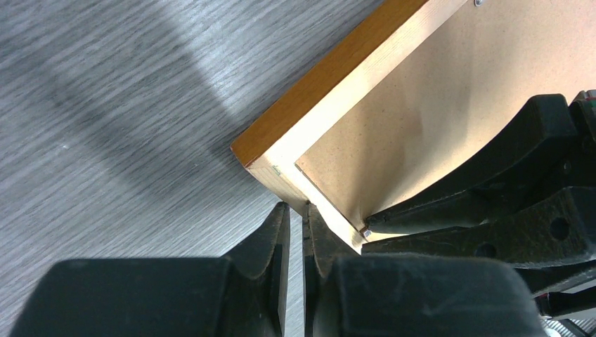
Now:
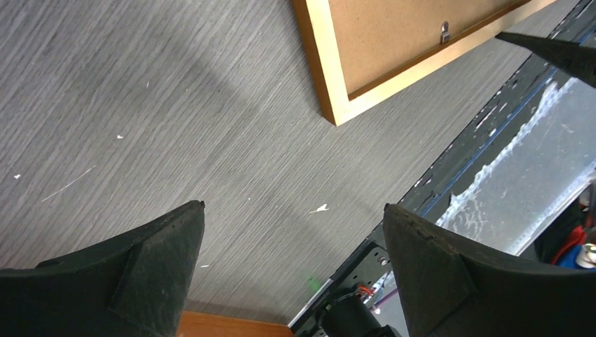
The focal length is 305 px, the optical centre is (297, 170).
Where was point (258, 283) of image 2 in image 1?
out of view
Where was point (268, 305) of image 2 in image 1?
out of view
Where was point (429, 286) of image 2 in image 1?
on the gripper
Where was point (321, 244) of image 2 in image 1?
out of view
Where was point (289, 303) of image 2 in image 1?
out of view
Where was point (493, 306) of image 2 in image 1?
on the gripper
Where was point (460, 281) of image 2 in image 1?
on the gripper
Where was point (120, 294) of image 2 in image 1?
on the gripper
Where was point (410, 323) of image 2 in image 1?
on the gripper
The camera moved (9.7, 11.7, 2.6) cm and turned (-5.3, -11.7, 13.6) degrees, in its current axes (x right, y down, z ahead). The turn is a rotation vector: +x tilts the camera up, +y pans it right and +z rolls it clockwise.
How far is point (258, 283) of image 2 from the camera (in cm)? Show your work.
Same point in image 1: out of view, so can't triangulate
Depth by eye ≈ 31.5 cm
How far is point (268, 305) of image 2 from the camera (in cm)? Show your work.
Same point in image 1: out of view, so can't triangulate
Depth by eye ≈ 34.5 cm
